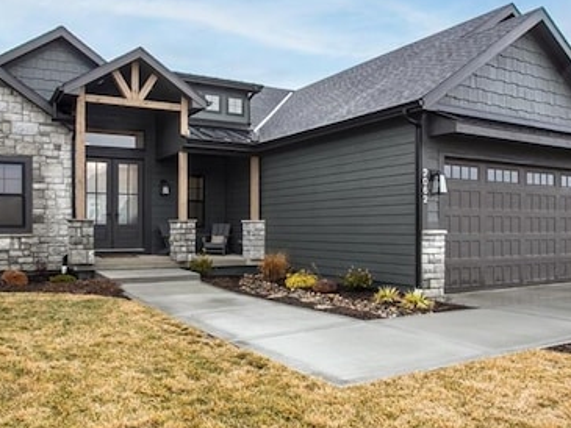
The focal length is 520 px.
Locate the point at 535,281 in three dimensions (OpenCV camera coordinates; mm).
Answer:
(5319, 1455, 11609)

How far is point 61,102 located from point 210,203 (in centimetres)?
501

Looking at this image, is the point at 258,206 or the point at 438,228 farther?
the point at 258,206

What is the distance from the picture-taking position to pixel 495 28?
1075 cm

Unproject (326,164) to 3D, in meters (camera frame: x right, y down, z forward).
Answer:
(0.85, -1.06, 11.24)

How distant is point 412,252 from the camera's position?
30.1ft

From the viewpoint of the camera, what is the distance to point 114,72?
1085 cm

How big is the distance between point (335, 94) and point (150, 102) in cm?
463

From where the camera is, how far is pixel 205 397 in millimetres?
4073

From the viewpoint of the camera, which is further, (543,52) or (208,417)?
(543,52)

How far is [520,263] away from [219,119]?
858 centimetres

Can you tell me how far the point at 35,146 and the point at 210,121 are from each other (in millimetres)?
5170

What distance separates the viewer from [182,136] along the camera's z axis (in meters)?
11.8

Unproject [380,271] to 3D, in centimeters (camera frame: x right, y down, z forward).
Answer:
(175, 106, 985)

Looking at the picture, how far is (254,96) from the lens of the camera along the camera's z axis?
16587 mm

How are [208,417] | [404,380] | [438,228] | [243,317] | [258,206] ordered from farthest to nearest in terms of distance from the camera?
[258,206]
[438,228]
[243,317]
[404,380]
[208,417]

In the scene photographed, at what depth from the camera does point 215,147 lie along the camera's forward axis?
1246 centimetres

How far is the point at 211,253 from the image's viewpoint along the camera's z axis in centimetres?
1355

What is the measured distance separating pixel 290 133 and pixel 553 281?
6.70 metres

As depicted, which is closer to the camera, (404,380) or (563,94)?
(404,380)

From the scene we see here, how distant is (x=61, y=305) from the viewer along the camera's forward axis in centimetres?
748

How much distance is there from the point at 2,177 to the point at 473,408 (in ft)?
33.7

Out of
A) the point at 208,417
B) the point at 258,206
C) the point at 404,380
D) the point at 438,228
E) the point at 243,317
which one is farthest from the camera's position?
the point at 258,206
